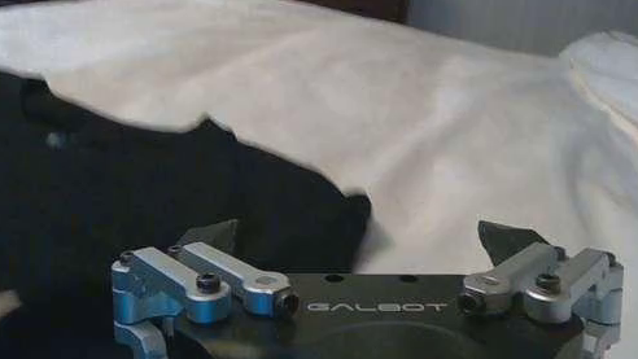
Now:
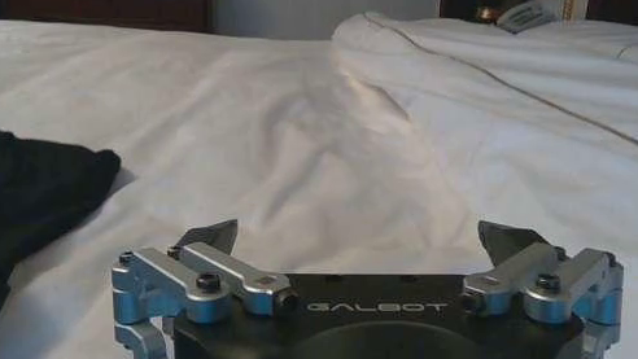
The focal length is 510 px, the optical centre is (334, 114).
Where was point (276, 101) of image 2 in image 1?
[561, 144]
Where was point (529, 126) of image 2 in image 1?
out of view
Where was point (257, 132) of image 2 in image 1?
[554, 194]
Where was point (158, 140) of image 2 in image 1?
[410, 175]
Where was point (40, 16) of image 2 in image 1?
out of view
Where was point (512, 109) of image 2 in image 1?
out of view
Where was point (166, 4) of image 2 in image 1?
out of view
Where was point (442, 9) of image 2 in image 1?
out of view
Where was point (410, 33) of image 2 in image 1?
out of view
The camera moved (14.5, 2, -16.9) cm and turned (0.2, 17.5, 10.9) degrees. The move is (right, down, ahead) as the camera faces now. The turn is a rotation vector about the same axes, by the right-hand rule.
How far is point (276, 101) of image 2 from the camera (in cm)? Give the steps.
Same point in image 1: (561, 144)
Lens distortion: small
Without the rotation = (561, 144) rotated by (-0.2, -17.5, -10.9) degrees = (394, 117)
Disparity in x = 394 - 276 = 118 px
Pixels from centre = 394 - 334 = 60 px
Depth = (focal length * move right - pixels from centre * move ahead) / disparity = (510 * 14.5 - 60 * (-16.9)) / 118 = (7395 - (-1014)) / 118 = 8409 / 118 = 71.3 cm
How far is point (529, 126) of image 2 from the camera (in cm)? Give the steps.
Same point in image 1: out of view, so can't triangulate
Depth by eye ~ 45.2 cm
